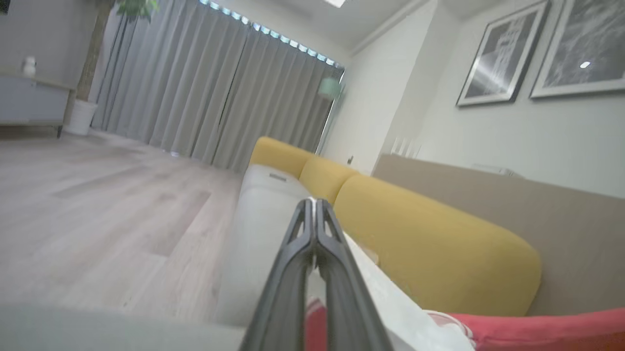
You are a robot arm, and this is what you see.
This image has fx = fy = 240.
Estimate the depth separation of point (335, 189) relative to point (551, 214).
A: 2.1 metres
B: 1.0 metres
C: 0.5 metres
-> B
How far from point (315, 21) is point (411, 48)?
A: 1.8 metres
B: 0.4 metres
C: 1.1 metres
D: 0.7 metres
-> A
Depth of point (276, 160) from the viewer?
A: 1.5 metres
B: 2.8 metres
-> B
